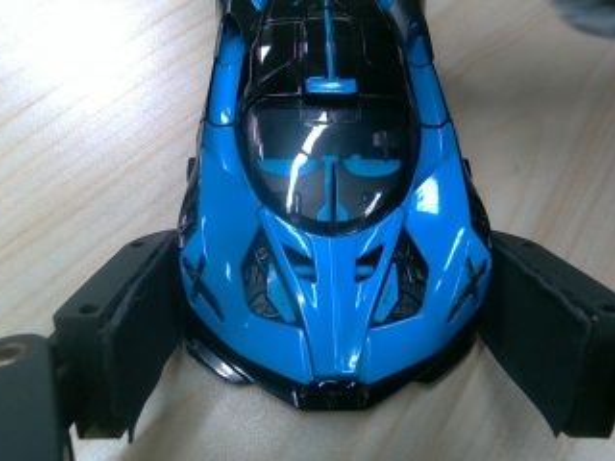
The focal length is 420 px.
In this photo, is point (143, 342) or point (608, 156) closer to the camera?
point (143, 342)

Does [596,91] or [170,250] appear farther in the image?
[596,91]

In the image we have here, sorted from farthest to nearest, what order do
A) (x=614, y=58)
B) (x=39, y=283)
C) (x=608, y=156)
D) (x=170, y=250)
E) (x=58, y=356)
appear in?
(x=614, y=58), (x=608, y=156), (x=39, y=283), (x=170, y=250), (x=58, y=356)

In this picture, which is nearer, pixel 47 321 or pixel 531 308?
pixel 531 308

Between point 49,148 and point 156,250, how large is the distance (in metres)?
0.075

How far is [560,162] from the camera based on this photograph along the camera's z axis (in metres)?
0.134

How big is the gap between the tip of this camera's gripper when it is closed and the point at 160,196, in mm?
51

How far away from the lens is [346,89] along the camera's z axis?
89mm

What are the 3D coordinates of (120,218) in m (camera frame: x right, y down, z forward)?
(-0.054, -0.004, 0.117)

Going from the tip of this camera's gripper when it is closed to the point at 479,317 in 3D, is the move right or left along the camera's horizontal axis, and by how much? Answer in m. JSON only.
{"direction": "right", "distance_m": 0.032}

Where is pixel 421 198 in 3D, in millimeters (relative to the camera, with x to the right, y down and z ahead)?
(23, -6, 85)

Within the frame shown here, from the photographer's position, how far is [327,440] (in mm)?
92

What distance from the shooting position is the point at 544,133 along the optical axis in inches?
5.52

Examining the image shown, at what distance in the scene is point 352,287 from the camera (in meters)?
0.078

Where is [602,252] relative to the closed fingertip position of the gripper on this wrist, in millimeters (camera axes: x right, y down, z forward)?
(78, -1, 5)

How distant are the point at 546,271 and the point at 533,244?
0.013m

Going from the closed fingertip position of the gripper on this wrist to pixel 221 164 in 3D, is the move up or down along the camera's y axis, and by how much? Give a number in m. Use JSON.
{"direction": "up", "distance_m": 0.022}

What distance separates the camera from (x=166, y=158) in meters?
0.128

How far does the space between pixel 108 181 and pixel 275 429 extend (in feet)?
0.278

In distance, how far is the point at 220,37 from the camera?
3.98 inches

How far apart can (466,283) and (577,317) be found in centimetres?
2.0

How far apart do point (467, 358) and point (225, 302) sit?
60 mm

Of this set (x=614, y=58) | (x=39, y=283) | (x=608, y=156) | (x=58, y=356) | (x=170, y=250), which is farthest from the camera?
(x=614, y=58)

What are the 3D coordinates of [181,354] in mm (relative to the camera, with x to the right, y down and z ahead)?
(-28, 28, 91)

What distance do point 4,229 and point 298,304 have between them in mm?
92

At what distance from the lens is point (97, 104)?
13.7 cm

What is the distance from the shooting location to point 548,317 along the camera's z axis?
70 mm
